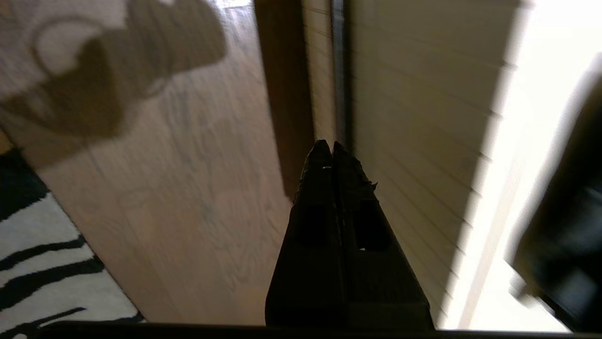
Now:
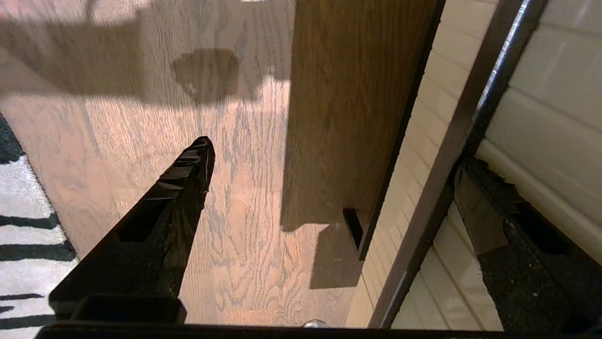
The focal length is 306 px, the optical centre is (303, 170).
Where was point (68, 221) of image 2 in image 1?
[92, 238]
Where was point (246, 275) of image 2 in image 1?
[244, 254]
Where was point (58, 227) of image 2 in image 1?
[86, 245]
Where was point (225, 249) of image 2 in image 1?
[221, 234]
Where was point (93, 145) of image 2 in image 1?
[99, 172]
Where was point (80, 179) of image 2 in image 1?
[95, 201]
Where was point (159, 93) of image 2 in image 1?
[138, 121]
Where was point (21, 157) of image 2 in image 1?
[48, 193]
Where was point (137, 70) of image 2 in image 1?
[118, 108]
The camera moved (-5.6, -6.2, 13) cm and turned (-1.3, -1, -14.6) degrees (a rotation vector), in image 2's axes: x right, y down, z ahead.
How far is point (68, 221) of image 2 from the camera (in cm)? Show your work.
In image 1: (92, 238)
Lens distortion: small
Corrected for the turn = (92, 238) rotated by (1.3, 1, 14.6) degrees = (91, 176)
Disparity in y = 176 - 221 = -45 px
Pixels from centre = 176 - 170 = 6 px
Depth = (focal length * move down - pixels from centre * move ahead) / disparity = (306 * (-6.2) - 6 * 13) / (-45) = (-1897.2 - 78) / (-45) = -1975.2 / (-45) = 43.9 cm
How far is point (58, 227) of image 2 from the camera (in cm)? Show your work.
In image 1: (86, 245)
Lens distortion: small
Corrected for the turn = (86, 245) rotated by (1.3, 1, 14.6) degrees = (84, 181)
Disparity in y = 181 - 227 = -46 px
Pixels from centre = 181 - 170 = 11 px
Depth = (focal length * move down - pixels from centre * move ahead) / disparity = (306 * (-6.2) - 11 * 13) / (-46) = (-1897.2 - 143) / (-46) = -2040.2 / (-46) = 44.4 cm
